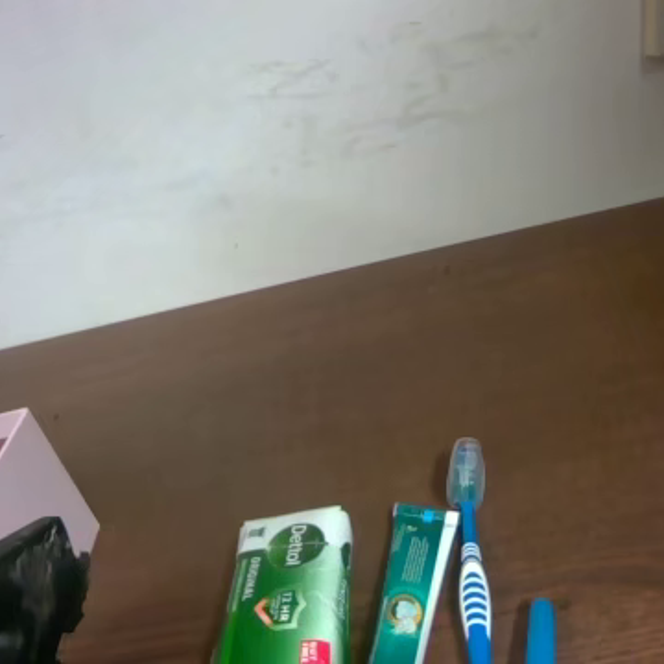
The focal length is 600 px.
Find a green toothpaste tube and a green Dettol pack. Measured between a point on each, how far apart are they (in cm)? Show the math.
Green toothpaste tube: at (421, 537), depth ≈ 29.1 cm
Green Dettol pack: at (288, 592), depth ≈ 25.6 cm
Offset in the image plane ≈ 6.2 cm
Depth offset = 29.1 - 25.6 = 3.5 cm
Straight-line distance = sqrt(offset in the image plane^2 + depth offset^2) = sqrt(6.2^2 + 3.5^2) = 7.1 cm
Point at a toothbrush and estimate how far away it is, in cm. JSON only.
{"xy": [465, 473], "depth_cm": 31.1}
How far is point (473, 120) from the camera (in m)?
0.57
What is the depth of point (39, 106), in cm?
53.3
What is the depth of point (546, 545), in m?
0.29
